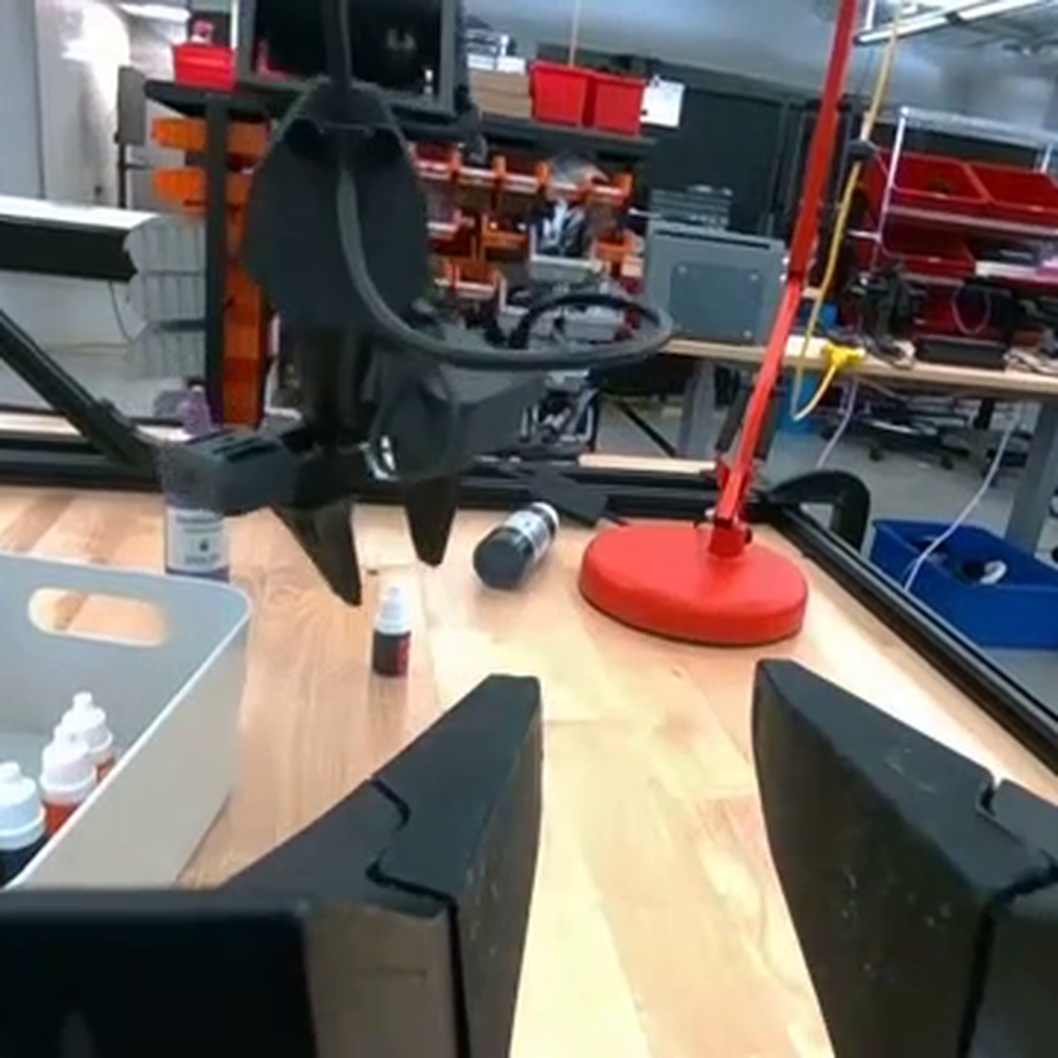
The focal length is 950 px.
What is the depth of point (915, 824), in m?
0.068
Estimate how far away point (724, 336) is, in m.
2.368
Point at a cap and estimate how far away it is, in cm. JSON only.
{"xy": [13, 806], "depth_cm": 29.2}
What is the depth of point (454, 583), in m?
0.598
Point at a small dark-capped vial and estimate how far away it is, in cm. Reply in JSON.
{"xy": [515, 545], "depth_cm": 59.3}
